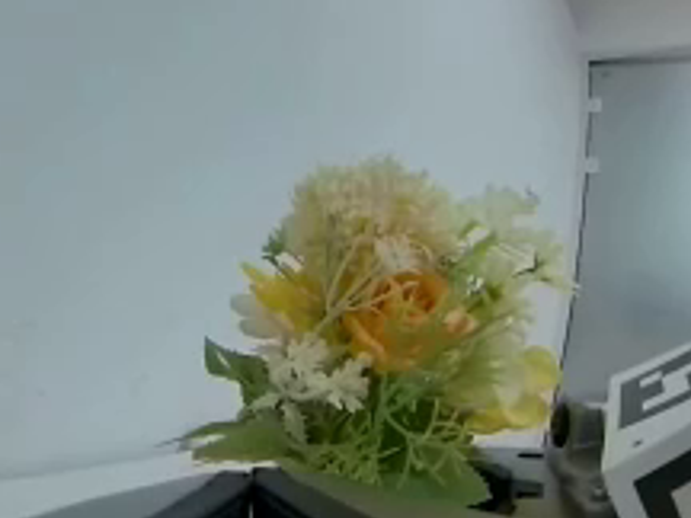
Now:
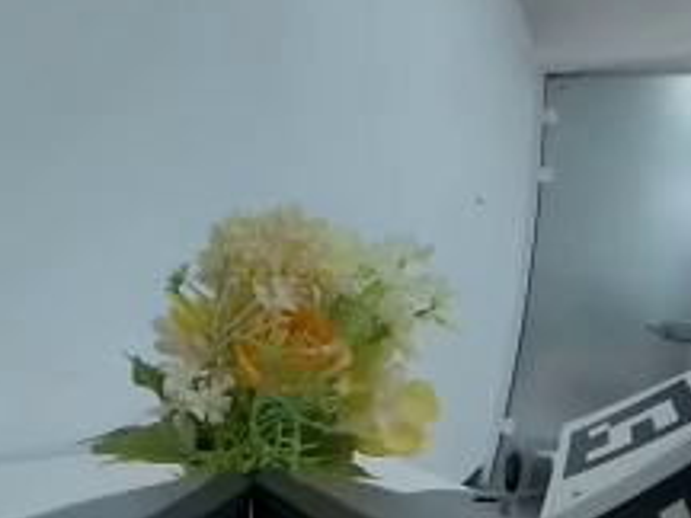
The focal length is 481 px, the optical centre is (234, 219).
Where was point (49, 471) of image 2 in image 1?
[113, 476]
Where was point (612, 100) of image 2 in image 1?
[658, 87]
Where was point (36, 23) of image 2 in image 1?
[91, 14]
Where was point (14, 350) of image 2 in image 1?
[73, 354]
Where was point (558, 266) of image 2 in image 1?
[605, 260]
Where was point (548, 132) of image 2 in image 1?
[594, 121]
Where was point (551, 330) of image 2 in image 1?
[598, 326]
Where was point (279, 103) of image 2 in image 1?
[335, 95]
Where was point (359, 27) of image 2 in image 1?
[410, 15]
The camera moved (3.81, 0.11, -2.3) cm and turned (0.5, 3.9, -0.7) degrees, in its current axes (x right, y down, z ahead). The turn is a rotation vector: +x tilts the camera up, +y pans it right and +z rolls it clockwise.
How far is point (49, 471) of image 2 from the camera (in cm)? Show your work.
In image 1: (113, 476)
Lens distortion: too large to triangulate
Depth by eye ≈ 50.7 cm
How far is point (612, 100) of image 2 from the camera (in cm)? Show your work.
In image 1: (658, 87)
Lens distortion: too large to triangulate
Depth by eye ≈ 201.3 cm
